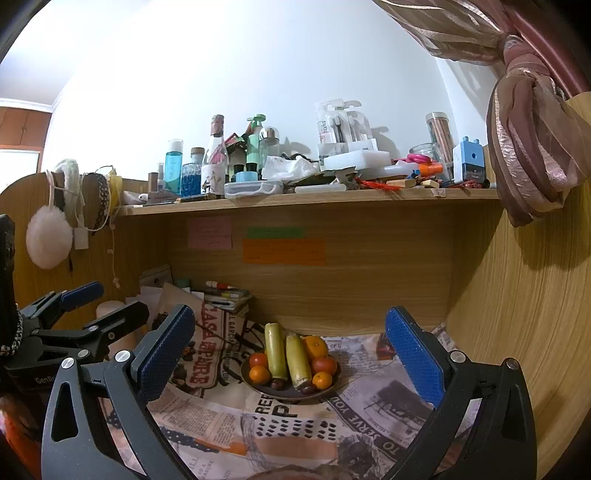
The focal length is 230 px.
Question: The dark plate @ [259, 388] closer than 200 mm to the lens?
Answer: nope

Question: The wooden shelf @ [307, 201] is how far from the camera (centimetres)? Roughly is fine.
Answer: That's 30 cm.

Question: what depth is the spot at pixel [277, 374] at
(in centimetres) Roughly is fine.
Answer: Looks like 36 cm.

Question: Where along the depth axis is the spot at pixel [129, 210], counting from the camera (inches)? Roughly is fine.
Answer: Maybe 15 in.

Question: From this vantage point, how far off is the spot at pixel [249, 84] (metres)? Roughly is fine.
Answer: 0.53 m or so.

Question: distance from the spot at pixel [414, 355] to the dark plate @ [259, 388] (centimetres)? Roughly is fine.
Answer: roughly 34 cm

